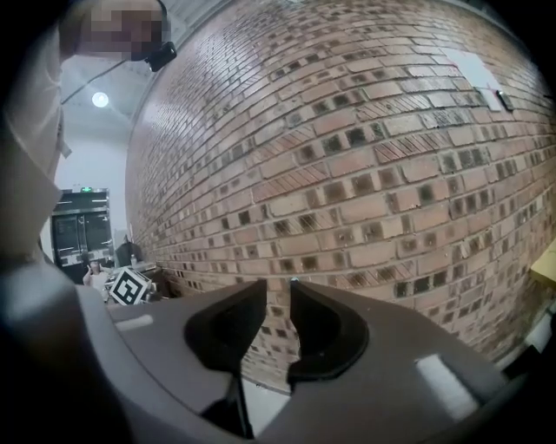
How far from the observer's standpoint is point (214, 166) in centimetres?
49.9

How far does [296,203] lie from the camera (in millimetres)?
361

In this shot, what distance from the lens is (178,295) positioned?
2.799ft

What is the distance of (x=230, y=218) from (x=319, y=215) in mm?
320

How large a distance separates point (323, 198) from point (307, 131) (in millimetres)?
197

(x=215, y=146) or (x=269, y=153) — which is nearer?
(x=269, y=153)

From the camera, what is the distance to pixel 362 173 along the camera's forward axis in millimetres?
279

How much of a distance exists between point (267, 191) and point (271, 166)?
7.6 centimetres

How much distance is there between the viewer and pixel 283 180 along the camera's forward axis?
37.2cm

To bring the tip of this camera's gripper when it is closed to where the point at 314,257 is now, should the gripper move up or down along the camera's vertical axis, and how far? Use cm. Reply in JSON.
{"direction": "down", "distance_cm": 5.8}

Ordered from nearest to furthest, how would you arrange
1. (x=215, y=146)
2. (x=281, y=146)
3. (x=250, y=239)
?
(x=281, y=146) < (x=250, y=239) < (x=215, y=146)

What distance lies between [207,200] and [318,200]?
463 mm

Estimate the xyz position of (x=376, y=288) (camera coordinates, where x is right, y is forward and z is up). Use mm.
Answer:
(265, 279, -191)

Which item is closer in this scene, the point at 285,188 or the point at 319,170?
the point at 319,170

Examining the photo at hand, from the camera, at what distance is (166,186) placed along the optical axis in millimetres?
749

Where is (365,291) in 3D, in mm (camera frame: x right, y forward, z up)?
(239, 293, -204)

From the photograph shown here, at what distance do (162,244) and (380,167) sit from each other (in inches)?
56.22

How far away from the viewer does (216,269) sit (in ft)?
1.797

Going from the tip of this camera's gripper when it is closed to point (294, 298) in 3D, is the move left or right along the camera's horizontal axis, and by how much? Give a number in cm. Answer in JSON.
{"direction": "right", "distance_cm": 2.0}

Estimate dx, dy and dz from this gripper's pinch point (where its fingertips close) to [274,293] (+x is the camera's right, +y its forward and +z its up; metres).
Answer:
(-0.008, 0.314, -0.214)

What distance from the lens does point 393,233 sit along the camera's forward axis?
10.09 inches

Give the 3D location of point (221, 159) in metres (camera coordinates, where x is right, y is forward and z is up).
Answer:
(-0.231, 0.479, 0.233)

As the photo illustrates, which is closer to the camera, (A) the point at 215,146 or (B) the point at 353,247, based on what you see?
(B) the point at 353,247

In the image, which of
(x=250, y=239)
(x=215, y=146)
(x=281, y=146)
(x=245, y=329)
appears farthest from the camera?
(x=215, y=146)

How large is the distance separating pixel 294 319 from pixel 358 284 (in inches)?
12.18

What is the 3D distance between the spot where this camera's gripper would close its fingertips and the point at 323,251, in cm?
26.9

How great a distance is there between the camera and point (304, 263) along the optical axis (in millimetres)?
365
